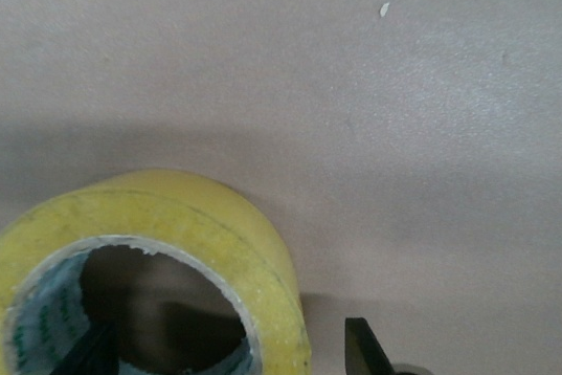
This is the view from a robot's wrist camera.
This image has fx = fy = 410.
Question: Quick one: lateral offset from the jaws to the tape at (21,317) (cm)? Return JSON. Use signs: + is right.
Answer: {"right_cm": -6.5}

